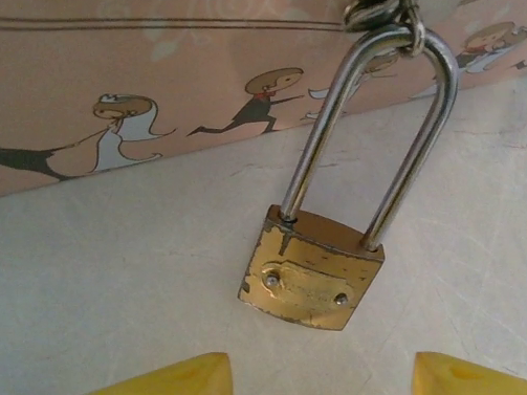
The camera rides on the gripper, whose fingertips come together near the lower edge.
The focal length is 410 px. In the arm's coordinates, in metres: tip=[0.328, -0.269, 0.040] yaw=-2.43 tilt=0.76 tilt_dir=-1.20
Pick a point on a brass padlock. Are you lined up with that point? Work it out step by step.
Brass padlock: pixel (311, 270)
Where the gripper would land if lowered straight down: (299, 368)
Offset right in the picture ~ -0.003 m
Offset up in the picture ~ 0.024 m
Picture right, in the arm's axes = (cos(yaw), sin(yaw)) = (cos(-2.43), sin(-2.43)) = (-0.757, -0.653)
Picture up, in the arm's axes = (-sin(yaw), cos(yaw)) = (0.653, -0.757)
Move = offset right * picture right + offset up * picture up = -0.003 * (-0.757, -0.653) + 0.024 * (0.653, -0.757) = (0.018, -0.016) m
New position = tip + move = (0.328, -0.269) + (0.018, -0.016) = (0.346, -0.285) m
Length of the move = sqrt(0.018**2 + (-0.016)**2) = 0.024 m
Lined up (within 0.02 m)? 0.024 >= 0.02, so no
